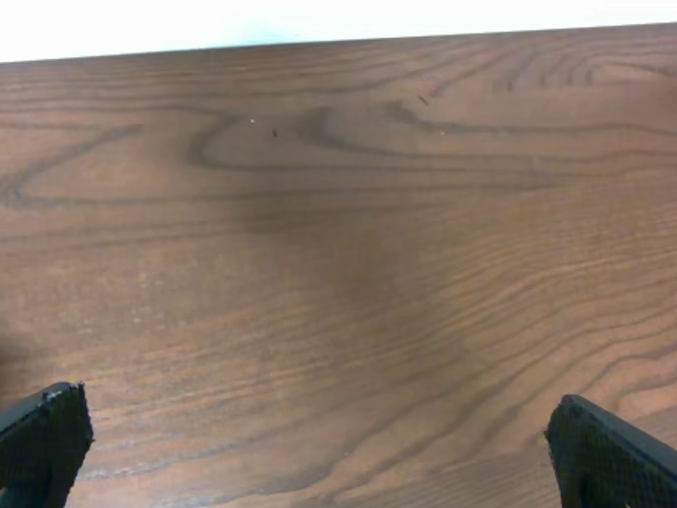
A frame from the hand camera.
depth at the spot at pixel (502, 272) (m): 0.40
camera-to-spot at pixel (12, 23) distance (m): 0.32
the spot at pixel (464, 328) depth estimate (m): 0.38
